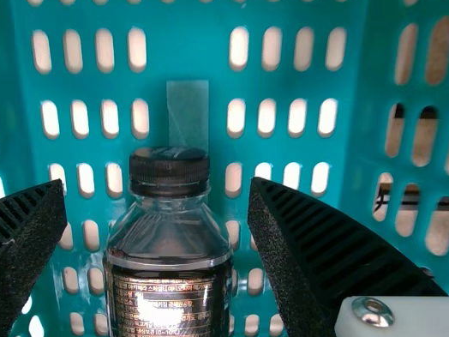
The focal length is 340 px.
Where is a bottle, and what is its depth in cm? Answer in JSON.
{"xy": [168, 321], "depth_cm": 15.7}
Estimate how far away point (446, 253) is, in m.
0.15
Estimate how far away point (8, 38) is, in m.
0.18
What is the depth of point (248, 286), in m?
0.23
